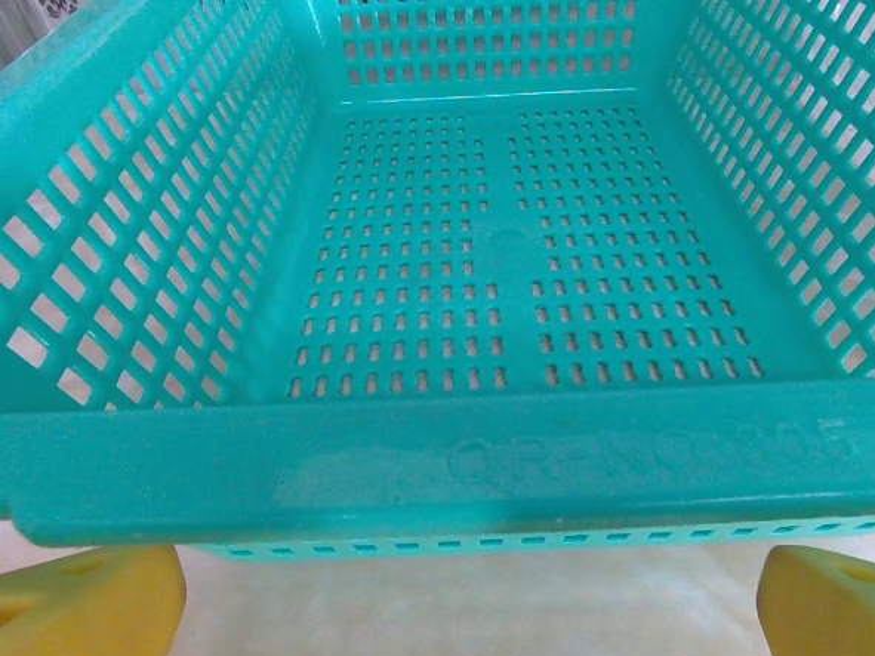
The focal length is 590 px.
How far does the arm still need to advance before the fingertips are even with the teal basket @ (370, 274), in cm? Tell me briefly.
About 16.3 cm.
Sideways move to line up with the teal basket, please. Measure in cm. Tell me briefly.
About 4.1 cm left.
